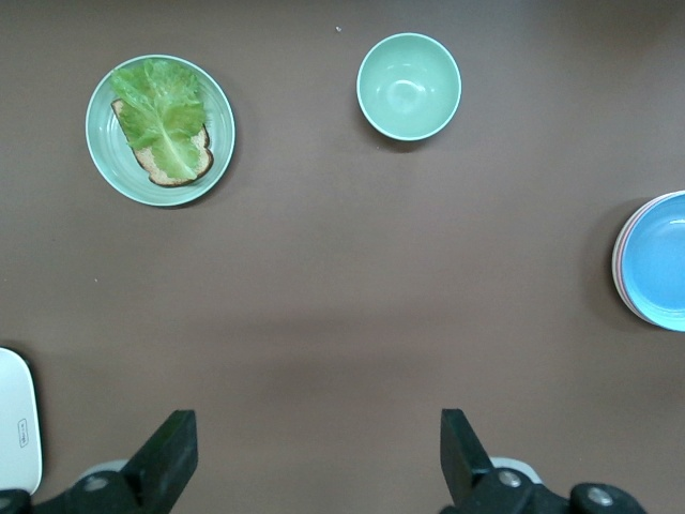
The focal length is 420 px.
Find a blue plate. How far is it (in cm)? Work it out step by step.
Pixel: (653, 265)
Opposite edges: (653, 205), (653, 322)
Size in pixels = 322 − 205 = 117 px
True size ≈ 16.6 cm
Distance from the camera = focal length × true size / size in pixels = 420 × 16.6 / 117 = 59.6 cm
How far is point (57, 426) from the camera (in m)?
0.61
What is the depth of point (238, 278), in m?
0.60
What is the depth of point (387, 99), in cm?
56.8
